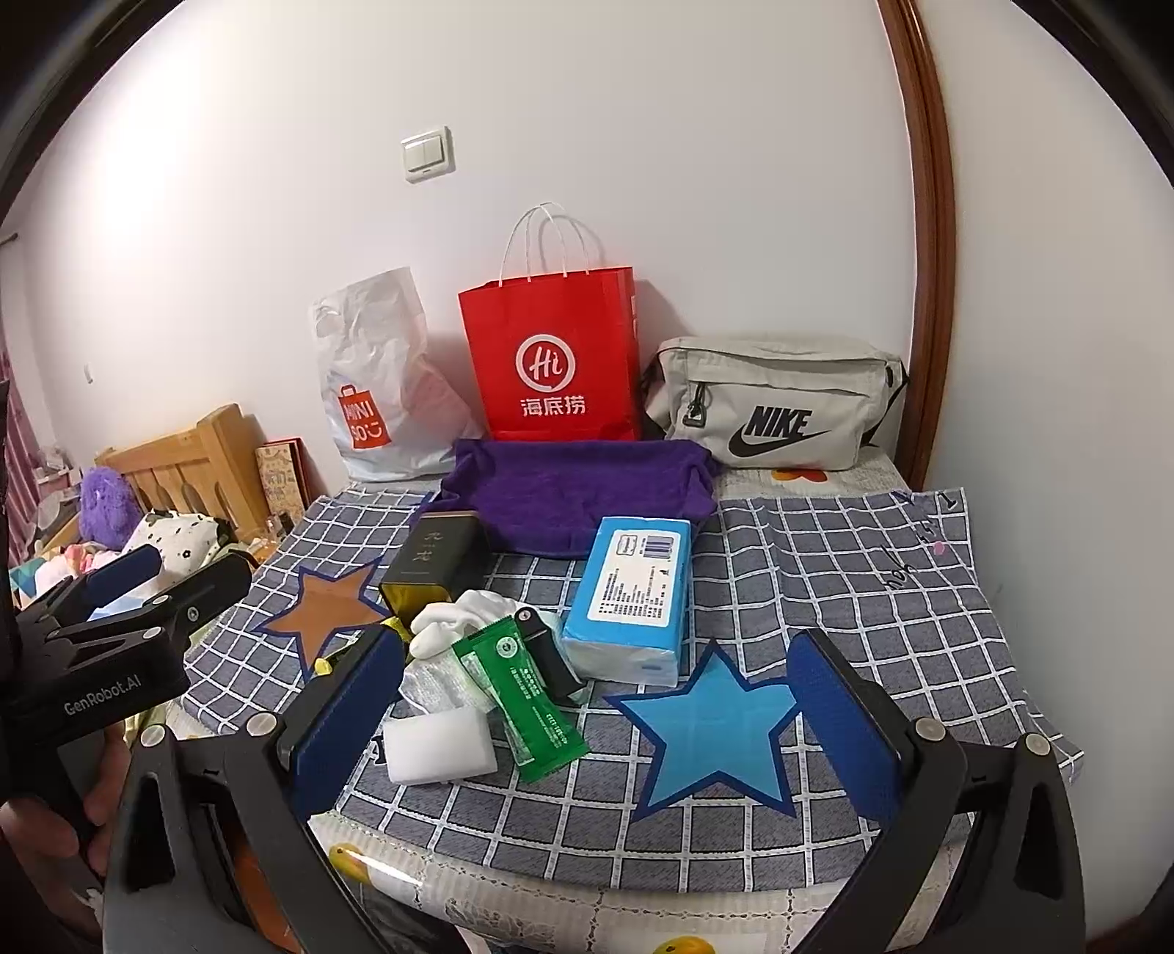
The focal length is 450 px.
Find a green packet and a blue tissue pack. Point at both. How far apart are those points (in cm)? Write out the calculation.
Green packet: at (495, 654), depth ≈ 33.3 cm
Blue tissue pack: at (621, 634), depth ≈ 33.1 cm
Offset across the image ≈ 10.0 cm
Depth offset = 33.3 - 33.1 = 0.2 cm
Straight-line distance = √(offset across the image² + depth offset²) = √(10.0² + 0.2²) = 10.0 cm
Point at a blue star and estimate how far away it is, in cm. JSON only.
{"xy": [711, 730], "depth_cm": 30.3}
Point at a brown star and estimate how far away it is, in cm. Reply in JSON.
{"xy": [332, 604], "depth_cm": 45.6}
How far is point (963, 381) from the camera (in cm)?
51.5
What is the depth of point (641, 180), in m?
0.550
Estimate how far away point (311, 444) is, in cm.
89.8
